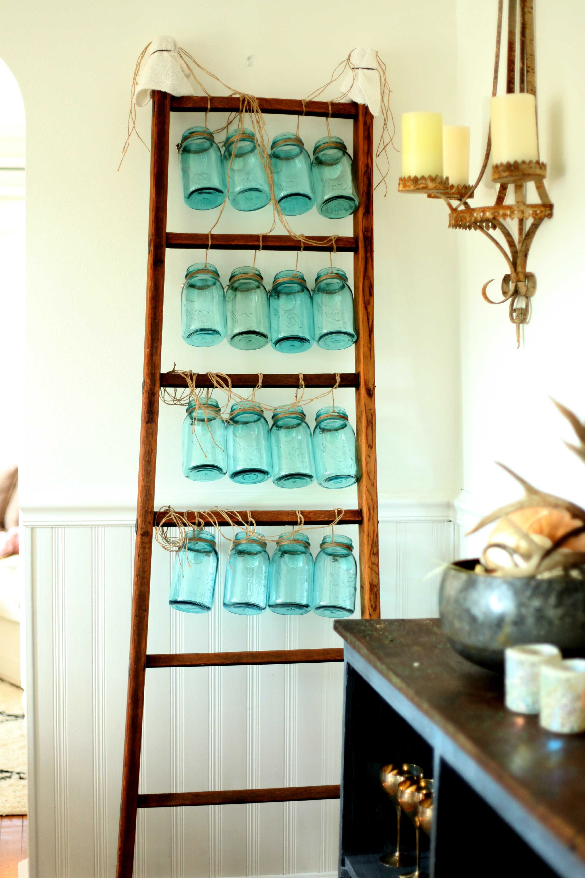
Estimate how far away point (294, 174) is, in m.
1.858
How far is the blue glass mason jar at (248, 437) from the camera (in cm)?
180.9
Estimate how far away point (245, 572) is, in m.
1.842
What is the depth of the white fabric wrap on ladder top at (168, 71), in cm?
183.4
